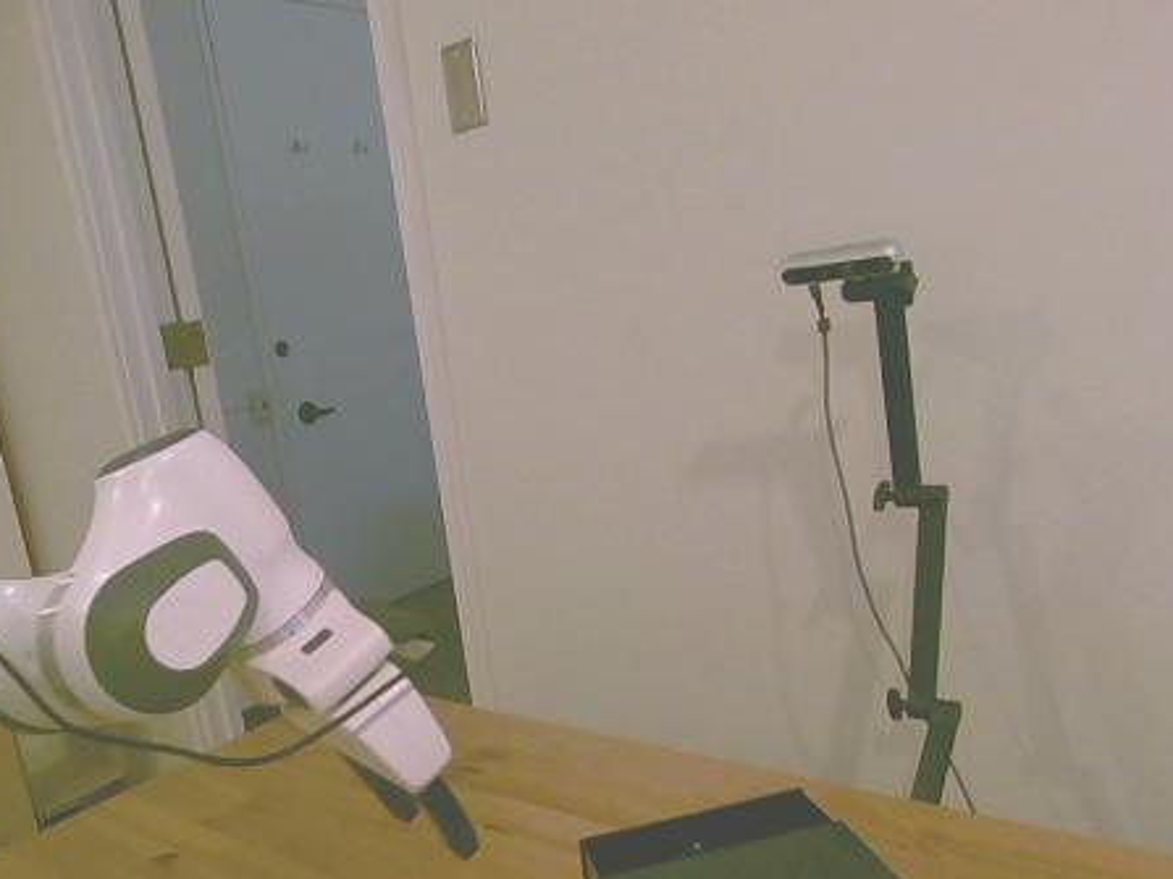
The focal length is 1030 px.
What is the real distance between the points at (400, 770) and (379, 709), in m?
0.04
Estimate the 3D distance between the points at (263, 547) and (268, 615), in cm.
4.2
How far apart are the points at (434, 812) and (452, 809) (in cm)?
1.6
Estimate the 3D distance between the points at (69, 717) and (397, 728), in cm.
18.7
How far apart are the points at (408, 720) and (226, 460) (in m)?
0.19
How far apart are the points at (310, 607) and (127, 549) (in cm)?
12.2
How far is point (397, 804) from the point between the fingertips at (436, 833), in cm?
4.3
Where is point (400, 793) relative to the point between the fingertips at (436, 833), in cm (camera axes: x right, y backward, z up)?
-3.0, -2.5, 2.4
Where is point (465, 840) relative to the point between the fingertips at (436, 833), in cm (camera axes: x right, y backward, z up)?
2.4, 4.5, 0.6
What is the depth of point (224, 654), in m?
0.57
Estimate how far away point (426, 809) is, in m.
0.69
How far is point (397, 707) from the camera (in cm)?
62.6
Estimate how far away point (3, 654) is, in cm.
58.9
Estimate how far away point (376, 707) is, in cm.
62.1
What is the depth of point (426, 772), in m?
0.64
